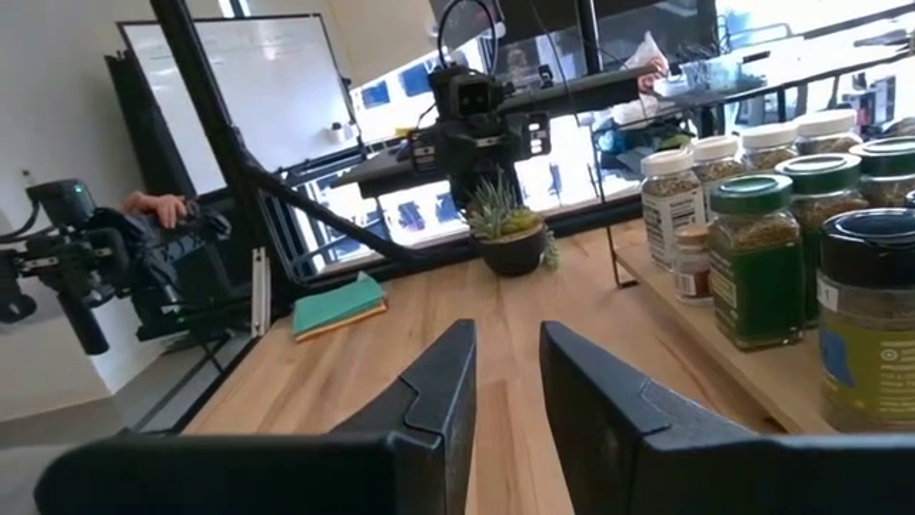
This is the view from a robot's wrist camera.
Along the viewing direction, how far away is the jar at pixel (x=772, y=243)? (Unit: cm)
Roughly 27.9 cm

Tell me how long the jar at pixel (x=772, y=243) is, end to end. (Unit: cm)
Roughly 11.3 cm

